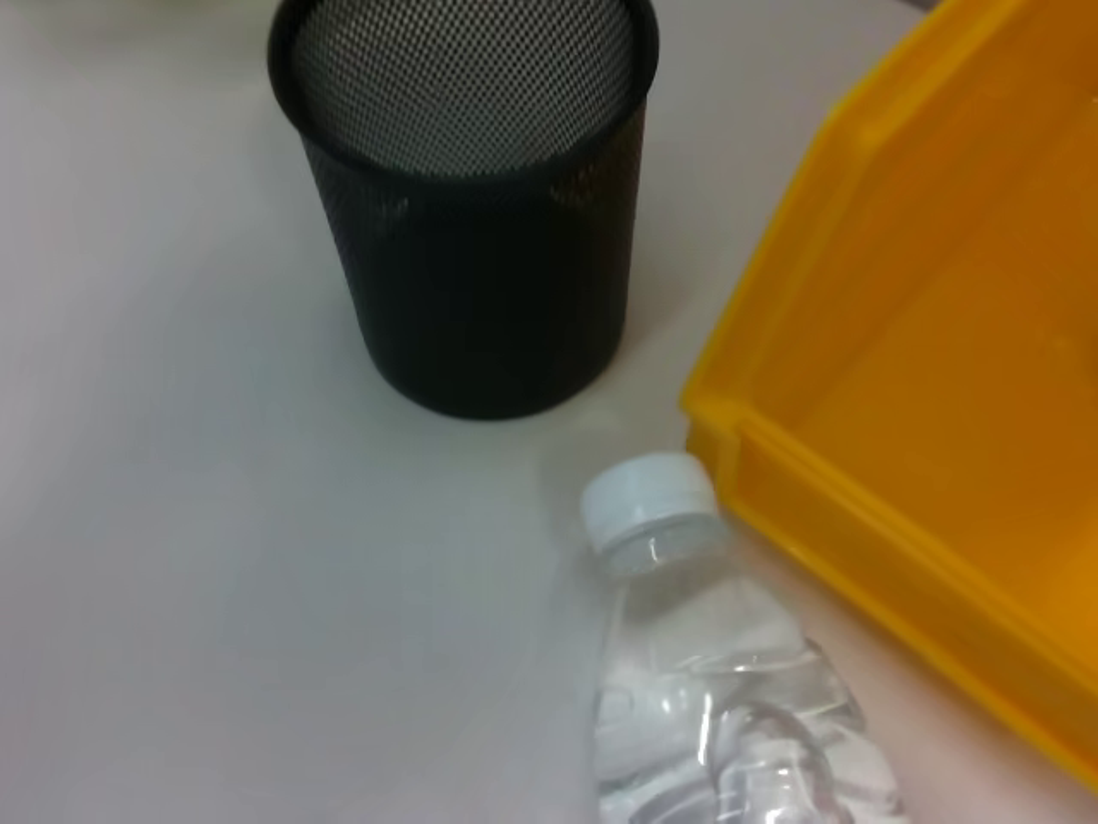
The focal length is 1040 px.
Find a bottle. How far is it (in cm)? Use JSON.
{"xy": [736, 711], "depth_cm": 23.5}
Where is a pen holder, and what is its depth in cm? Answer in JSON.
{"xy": [470, 258], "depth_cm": 22.7}
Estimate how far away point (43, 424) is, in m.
0.293
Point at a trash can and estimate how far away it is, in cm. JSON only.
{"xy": [927, 380], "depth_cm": 29.6}
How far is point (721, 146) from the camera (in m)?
0.342
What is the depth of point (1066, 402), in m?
0.292
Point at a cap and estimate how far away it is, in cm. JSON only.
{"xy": [651, 507], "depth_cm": 23.4}
